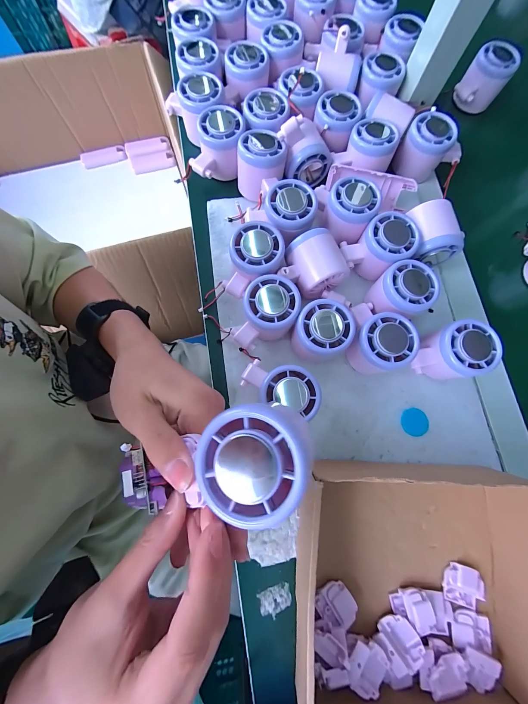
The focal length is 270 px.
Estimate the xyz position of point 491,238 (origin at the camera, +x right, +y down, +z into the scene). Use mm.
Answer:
(599, -298, 715)

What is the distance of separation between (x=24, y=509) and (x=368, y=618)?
0.313 metres

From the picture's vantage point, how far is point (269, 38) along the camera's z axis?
1.112 ft

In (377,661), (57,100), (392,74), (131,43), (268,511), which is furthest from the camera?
(57,100)

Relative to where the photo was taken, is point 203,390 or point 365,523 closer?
point 203,390

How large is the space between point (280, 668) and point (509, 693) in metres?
0.209

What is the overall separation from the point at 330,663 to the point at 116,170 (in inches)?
37.15

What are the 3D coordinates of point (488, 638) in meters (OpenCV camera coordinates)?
(0.209, 0.267, 0.253)

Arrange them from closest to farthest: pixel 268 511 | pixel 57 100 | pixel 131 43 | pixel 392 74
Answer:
pixel 268 511
pixel 392 74
pixel 131 43
pixel 57 100

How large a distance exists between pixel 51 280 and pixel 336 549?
395mm

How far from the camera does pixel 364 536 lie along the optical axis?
0.876 feet

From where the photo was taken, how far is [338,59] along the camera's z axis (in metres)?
0.345

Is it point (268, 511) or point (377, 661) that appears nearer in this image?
point (268, 511)

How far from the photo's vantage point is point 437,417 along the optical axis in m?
0.293

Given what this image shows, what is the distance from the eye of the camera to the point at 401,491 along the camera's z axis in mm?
273

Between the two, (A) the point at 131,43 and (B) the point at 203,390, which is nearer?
(B) the point at 203,390

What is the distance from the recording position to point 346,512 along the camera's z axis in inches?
10.56

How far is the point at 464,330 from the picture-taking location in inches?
10.30

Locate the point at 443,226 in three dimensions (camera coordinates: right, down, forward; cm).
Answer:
(20.5, -14.3, 31.0)

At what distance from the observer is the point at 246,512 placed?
0.124 m

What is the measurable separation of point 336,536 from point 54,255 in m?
0.399

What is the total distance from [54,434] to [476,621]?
42.0 centimetres

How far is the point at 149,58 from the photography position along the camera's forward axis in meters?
0.518
